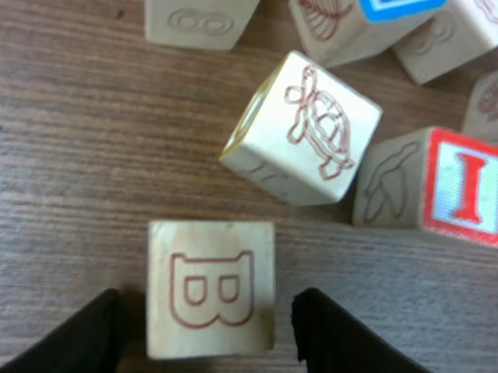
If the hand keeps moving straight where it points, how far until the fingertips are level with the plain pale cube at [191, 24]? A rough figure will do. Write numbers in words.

Four centimetres

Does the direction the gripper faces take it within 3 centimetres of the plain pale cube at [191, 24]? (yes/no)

No

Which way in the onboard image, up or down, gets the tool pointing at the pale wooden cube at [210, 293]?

Up

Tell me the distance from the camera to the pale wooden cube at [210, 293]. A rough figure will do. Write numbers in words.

Eight centimetres

